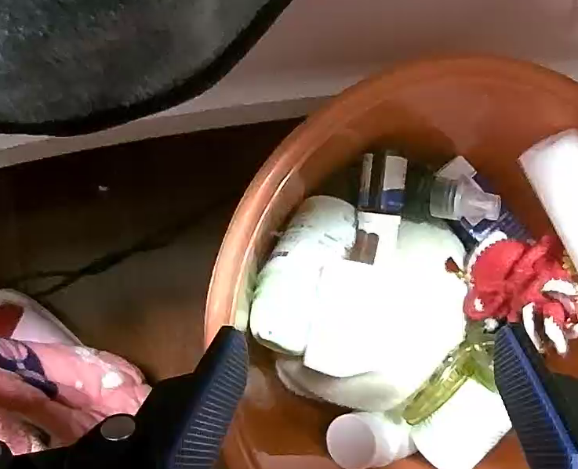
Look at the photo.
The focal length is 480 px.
Query: delta depth pixel (409, 457) vs pixel (223, 265) (centimeters)? Roughly is fine.
Result: around 10 centimetres
Query: what is distance of pixel (315, 247) to the camera
In centimeters, please. Roughly is fine.
Result: around 24 centimetres
Query: Quick one: pixel (104, 202) or pixel (465, 113), which is farther out from the camera?
Result: pixel (104, 202)
